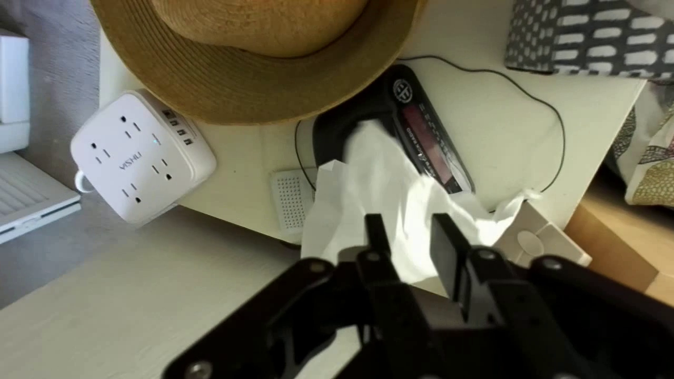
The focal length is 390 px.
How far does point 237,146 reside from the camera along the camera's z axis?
0.373 meters

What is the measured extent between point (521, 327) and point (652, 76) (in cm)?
16.0

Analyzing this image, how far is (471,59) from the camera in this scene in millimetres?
308

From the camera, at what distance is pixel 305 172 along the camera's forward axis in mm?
364

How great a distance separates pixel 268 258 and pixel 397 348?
338 millimetres

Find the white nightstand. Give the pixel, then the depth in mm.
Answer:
[500, 121], 317 mm

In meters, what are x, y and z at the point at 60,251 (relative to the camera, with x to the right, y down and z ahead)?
(-0.978, 0.207, 1.354)

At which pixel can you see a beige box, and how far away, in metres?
[543,237], 0.298 metres

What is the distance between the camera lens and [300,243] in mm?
392

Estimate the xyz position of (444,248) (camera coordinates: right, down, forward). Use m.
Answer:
(0.040, 0.022, 0.149)

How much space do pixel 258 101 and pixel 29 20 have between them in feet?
3.857

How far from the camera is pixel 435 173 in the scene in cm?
30.2

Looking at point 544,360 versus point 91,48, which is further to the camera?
point 91,48

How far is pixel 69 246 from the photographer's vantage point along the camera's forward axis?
1338 millimetres

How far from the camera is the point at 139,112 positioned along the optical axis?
1.099ft

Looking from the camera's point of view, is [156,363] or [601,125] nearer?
[156,363]

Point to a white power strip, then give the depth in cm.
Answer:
(139,153), 34.9 cm

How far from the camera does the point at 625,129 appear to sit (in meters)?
0.400

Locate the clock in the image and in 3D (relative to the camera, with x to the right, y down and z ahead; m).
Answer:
(363, 115), at (0.018, -0.058, 0.291)

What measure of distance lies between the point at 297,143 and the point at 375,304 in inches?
10.94

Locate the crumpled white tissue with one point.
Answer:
[384,195]

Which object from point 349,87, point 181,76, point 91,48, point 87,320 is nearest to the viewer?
point 349,87
